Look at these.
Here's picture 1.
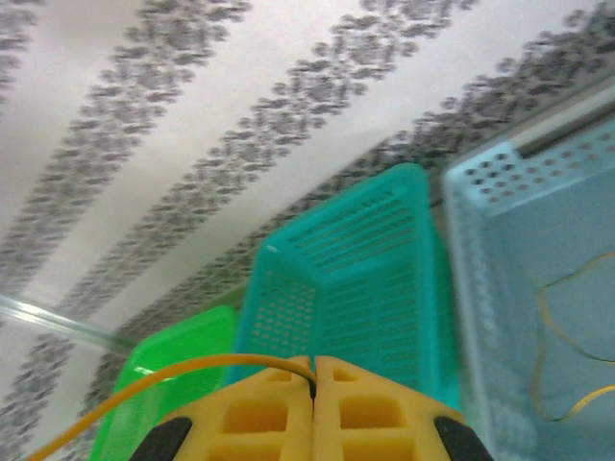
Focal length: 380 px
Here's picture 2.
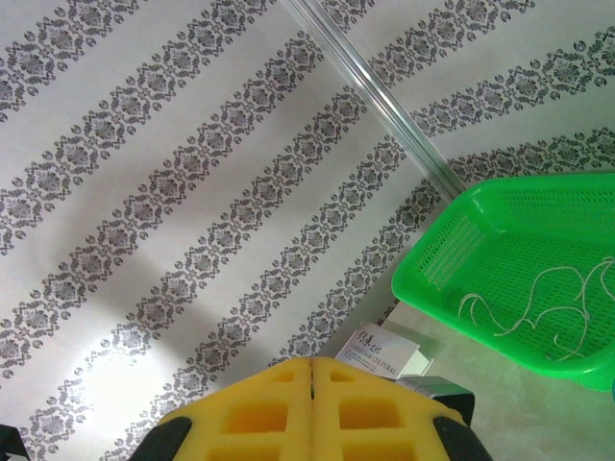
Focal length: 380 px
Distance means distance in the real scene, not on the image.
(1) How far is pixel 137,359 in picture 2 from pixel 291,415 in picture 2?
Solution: 68.8 centimeters.
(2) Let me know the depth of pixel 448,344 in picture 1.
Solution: 33.5 centimeters.
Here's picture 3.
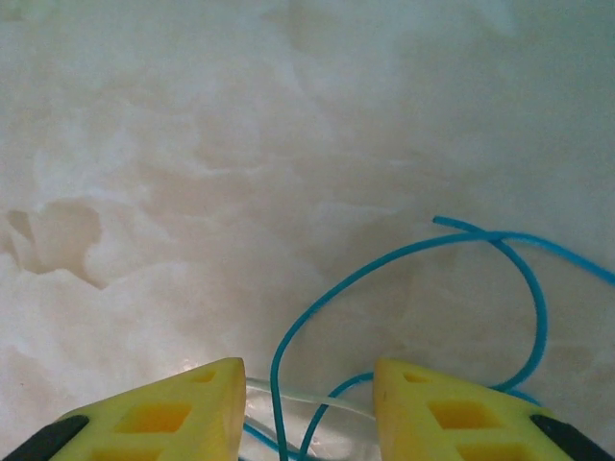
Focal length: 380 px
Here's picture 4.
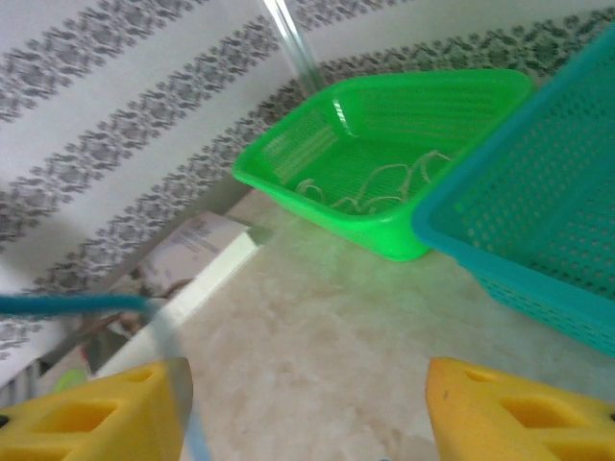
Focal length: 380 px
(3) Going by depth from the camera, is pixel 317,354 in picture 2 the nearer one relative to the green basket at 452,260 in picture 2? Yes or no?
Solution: No.
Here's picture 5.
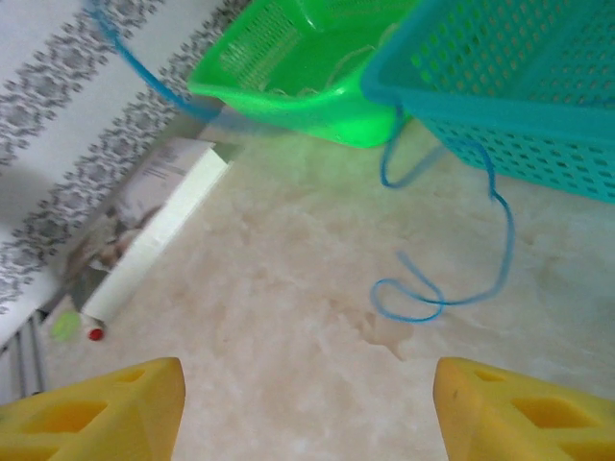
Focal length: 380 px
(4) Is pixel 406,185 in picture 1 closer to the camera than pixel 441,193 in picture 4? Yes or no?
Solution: No.
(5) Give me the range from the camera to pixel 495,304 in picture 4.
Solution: 32.7 centimeters.
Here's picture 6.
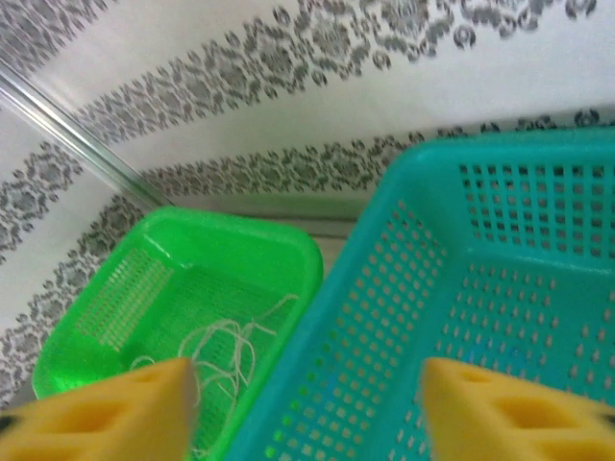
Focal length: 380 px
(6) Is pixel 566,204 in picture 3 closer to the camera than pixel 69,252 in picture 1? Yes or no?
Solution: Yes.
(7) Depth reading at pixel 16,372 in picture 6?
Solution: 58.1 centimeters.
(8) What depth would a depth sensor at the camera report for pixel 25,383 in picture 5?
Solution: 51.3 centimeters.
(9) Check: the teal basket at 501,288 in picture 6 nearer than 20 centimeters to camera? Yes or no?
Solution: No.
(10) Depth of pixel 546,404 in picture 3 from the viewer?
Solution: 8.9 centimeters.
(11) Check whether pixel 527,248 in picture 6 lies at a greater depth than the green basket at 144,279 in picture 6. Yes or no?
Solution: No.
